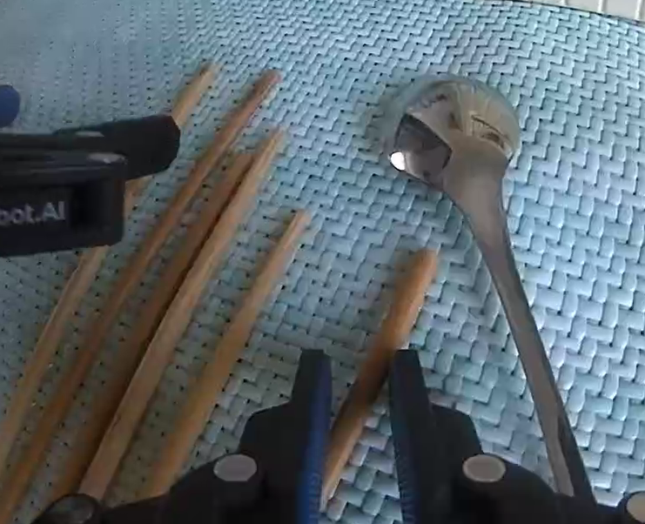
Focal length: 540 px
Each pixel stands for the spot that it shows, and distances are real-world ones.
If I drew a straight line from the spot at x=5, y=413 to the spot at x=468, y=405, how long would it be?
~150 millimeters
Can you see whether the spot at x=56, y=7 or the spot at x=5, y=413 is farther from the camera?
The spot at x=56, y=7
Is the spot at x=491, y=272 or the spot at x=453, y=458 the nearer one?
The spot at x=453, y=458
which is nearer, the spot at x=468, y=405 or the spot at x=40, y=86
The spot at x=468, y=405
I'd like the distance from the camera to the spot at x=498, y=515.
~68 millimeters
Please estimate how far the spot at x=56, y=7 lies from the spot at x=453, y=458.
~337 millimeters
